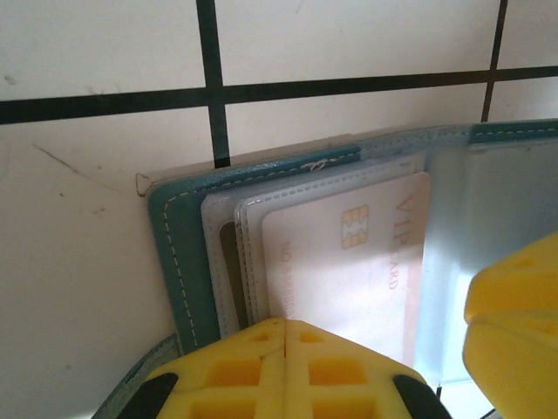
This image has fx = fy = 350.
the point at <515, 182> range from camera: 4.2 inches.
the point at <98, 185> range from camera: 2.8 inches.
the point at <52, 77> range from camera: 2.4 inches.
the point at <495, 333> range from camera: 2.8 inches.
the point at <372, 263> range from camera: 4.0 inches.
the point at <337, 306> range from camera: 3.9 inches.
